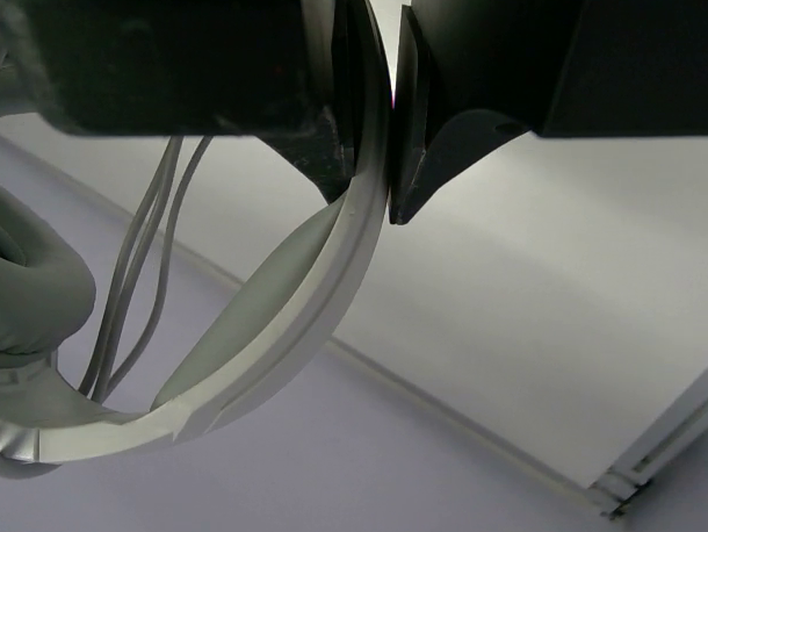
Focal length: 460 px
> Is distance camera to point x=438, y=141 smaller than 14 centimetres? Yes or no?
yes
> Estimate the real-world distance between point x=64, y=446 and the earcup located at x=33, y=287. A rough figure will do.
5 centimetres
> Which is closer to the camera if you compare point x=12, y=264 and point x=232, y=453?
point x=12, y=264
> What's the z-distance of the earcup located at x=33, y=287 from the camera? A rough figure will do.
14 centimetres
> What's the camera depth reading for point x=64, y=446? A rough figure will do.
11 centimetres
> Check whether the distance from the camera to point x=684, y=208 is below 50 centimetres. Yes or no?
yes
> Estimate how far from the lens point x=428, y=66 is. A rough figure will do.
7 centimetres
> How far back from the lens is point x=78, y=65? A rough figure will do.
3 centimetres
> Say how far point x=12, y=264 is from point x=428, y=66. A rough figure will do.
14 centimetres
